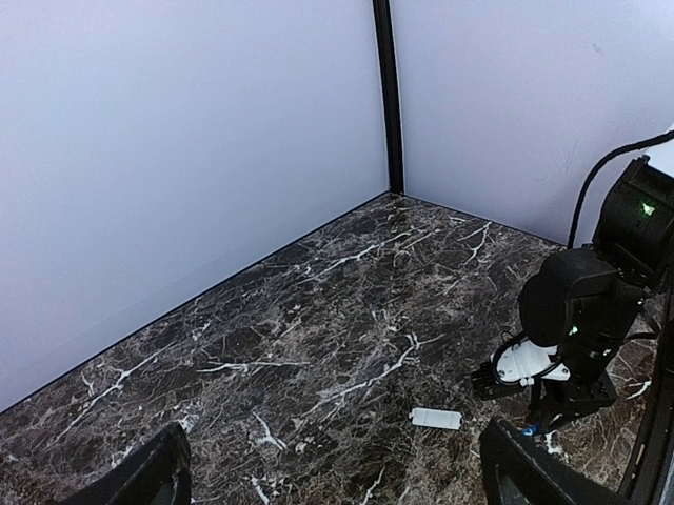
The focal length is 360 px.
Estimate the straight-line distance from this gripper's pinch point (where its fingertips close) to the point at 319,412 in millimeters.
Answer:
351

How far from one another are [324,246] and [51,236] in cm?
52.1

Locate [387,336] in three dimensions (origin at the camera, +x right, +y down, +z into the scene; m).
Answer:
(0.085, 0.119, 0.510)

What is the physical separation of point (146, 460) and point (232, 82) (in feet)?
2.144

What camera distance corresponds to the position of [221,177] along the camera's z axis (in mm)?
648

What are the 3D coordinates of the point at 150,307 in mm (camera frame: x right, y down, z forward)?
(-337, 102, 622)

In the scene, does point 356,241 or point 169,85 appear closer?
point 169,85

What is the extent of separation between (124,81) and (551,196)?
84.8 cm

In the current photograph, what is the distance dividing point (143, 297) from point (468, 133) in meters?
0.778

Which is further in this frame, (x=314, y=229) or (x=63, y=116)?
(x=314, y=229)

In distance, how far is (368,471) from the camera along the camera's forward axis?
338 millimetres

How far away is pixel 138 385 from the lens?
47.3 cm

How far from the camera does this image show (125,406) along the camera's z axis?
439 millimetres

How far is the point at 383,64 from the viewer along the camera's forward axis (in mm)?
821

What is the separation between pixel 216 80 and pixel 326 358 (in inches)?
19.84

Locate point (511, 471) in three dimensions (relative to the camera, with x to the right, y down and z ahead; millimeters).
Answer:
(46, 55, 71)

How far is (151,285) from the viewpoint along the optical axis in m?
0.613

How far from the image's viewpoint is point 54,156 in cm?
42.8

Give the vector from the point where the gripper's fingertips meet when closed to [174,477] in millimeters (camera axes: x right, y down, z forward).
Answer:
(-44, 7, -13)

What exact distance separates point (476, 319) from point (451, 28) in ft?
2.032

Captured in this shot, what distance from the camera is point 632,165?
22.0 cm

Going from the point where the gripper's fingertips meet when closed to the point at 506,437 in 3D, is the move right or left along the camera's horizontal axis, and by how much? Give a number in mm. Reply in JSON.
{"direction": "right", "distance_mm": 43}

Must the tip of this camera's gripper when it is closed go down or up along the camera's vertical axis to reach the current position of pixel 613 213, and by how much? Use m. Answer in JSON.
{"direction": "up", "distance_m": 0.087}

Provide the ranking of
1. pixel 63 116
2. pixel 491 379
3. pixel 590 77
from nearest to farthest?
pixel 491 379
pixel 63 116
pixel 590 77

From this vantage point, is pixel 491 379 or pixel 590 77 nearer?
pixel 491 379

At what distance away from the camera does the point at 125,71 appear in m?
0.462

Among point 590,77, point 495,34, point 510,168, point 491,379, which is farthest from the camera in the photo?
point 510,168
